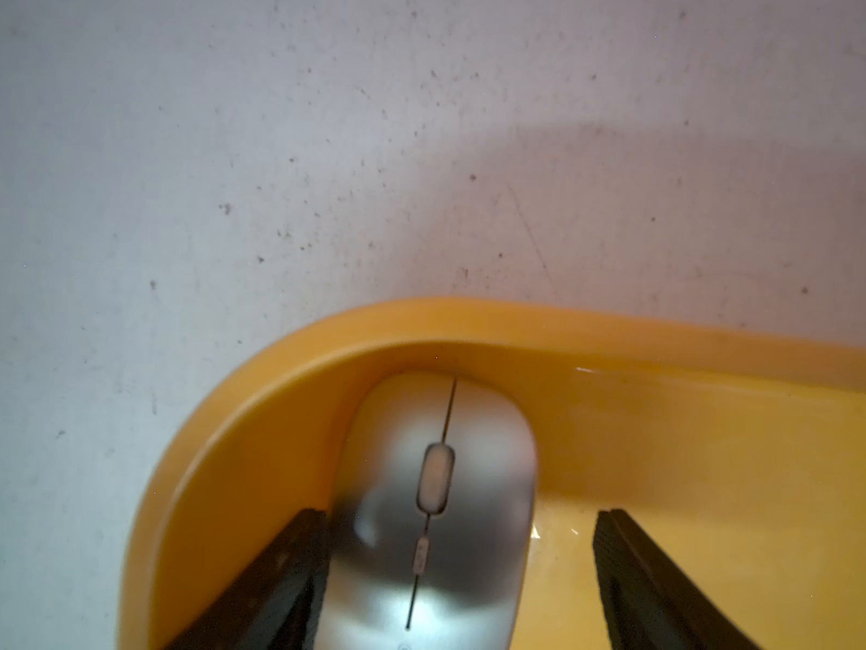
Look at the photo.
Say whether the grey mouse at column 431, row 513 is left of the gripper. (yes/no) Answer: yes
